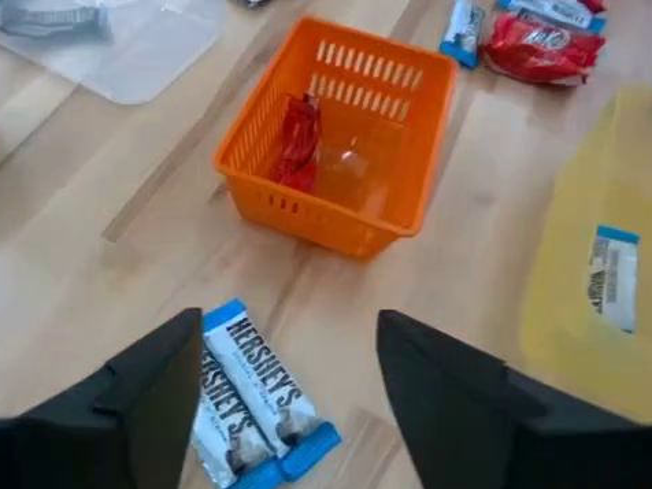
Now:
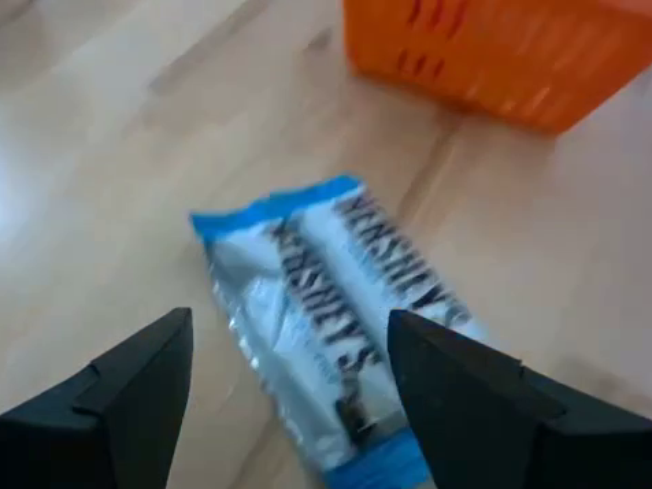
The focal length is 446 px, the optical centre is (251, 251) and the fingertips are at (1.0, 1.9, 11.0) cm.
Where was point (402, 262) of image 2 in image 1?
[266, 362]
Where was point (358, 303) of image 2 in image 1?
[241, 391]
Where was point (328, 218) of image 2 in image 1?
[223, 336]
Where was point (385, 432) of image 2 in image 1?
[253, 465]
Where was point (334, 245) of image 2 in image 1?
[227, 355]
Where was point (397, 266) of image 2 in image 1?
[263, 365]
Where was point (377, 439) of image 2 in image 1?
[248, 470]
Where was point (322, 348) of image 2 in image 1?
[219, 421]
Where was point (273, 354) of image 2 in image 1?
[194, 427]
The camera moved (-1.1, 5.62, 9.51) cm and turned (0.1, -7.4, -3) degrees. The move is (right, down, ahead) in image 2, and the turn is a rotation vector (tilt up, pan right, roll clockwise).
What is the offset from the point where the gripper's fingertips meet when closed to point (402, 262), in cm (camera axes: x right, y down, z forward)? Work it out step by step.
Same point in image 1: (266, 362)
Lens distortion: small
Corrected for the turn = (266, 362) rotated by (-0.1, 7.4, 3) degrees = (318, 366)
Parallax in y = 366 - 262 = 104 px
Pixels from centre = 366 - 251 = 115 px
Depth = (focal length * move down - pixels from centre * move ahead) / parallax = (446 * 5.62 - 115 * 9.51) / 104 = (2506.52 - 1093.65) / 104 = 1412.87 / 104 = 13.6 cm
Right of the camera = (x - centre x) * depth / focal length = (402 - 251) * 13.6 / 446 = 4.6 cm
Down from the camera = (y - centre y) * depth / focal length = (262 - 251) * 13.6 / 446 = 0.3 cm
Offset = (right, down, depth) - fingertips = (4.6, 0.3, 13.6) - (1.0, 1.9, 11.0) = (3.6, -1.6, 2.6) cm
Would closing now pinch that exact spot? no
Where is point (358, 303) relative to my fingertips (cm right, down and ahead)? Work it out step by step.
Same point in image 1: (241, 391)
Lens distortion: small
Corrected for the turn = (241, 391) rotated by (-0.1, 7.4, 3) degrees = (291, 393)
Parallax in y = 393 - 303 = 90 px
Pixels from centre = 393 - 251 = 142 px
Depth = (focal length * move down - pixels from centre * move ahead) / parallax = (446 * 5.62 - 142 * 9.51) / 90 = (2506.52 - 1350.42) / 90 = 1156.1 / 90 = 12.8 cm
Right of the camera = (x - centre x) * depth / focal length = (358 - 251) * 12.8 / 446 = 3.1 cm
Down from the camera = (y - centre y) * depth / focal length = (303 - 251) * 12.8 / 446 = 1.5 cm
Offset = (right, down, depth) - fingertips = (3.1, 1.5, 12.8) - (1.0, 1.9, 11.0) = (2.1, -0.4, 1.8) cm
Would closing now pinch that exact spot? no
